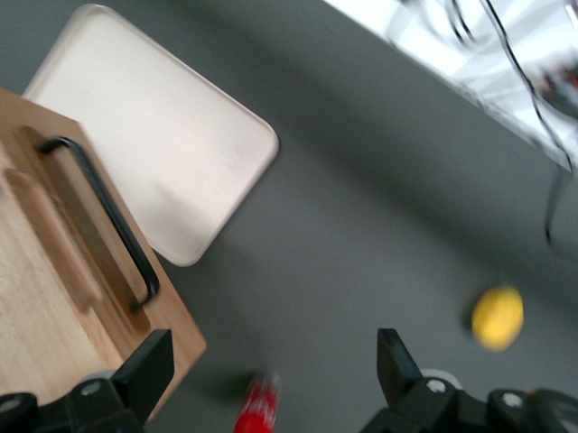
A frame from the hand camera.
The surface at [410, 275] has a depth from the camera of 553 mm.
The range from the camera to the surface at [292, 15] is 541 mm.
Looking at the surface at [165, 295] and the surface at [343, 341], what sits nearer the lens is the surface at [165, 295].
